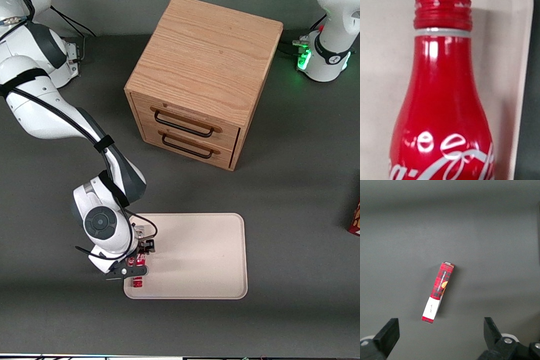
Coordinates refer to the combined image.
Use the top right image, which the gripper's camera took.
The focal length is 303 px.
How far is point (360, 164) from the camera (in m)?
0.18
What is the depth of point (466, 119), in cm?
13.0
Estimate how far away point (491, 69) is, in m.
0.18
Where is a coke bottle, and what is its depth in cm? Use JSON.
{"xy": [444, 136], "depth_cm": 12.6}
